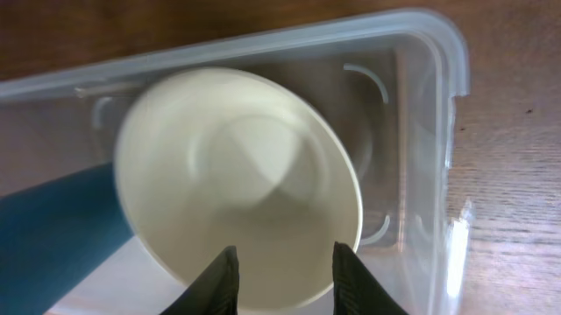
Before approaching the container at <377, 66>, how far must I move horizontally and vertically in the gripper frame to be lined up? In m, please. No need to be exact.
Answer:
Right 0.07 m and up 0.05 m
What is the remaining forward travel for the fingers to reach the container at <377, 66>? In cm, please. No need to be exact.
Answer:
13 cm
